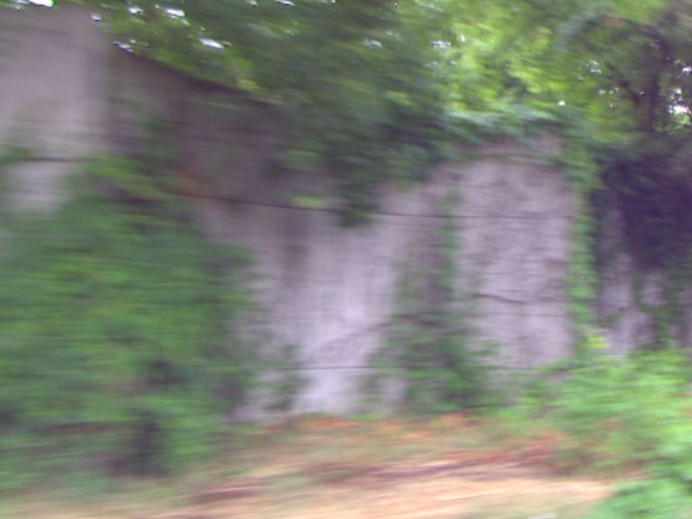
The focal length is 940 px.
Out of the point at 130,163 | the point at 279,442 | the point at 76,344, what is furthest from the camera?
the point at 279,442

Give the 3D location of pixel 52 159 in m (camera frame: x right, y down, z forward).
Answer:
(-1.89, -0.63, 6.82)

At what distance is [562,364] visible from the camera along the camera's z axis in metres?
9.23

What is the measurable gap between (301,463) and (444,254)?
323 centimetres

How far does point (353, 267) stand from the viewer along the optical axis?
9.67 meters

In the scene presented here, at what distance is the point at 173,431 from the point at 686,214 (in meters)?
7.95

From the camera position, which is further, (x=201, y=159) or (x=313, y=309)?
(x=313, y=309)

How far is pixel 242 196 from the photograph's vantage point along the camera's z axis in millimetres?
8878

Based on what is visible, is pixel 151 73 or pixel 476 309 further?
pixel 476 309

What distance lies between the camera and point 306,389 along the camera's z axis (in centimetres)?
944

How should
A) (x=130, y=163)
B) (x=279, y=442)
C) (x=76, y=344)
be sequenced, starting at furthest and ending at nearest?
(x=279, y=442), (x=130, y=163), (x=76, y=344)

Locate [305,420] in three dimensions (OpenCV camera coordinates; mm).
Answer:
(-356, 1446, 9006)

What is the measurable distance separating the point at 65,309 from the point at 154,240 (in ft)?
3.31

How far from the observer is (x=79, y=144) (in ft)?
22.0

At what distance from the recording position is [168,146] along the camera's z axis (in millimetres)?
8227

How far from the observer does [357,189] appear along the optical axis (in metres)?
8.40

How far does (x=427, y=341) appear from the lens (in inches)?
376

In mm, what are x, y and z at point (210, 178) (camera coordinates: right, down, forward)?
(-1094, -651, 8398)

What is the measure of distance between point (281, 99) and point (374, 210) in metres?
1.33

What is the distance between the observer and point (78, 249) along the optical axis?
21.8ft

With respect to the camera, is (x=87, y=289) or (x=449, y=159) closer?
(x=87, y=289)

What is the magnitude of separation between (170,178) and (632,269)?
22.1ft

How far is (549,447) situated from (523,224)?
2864mm
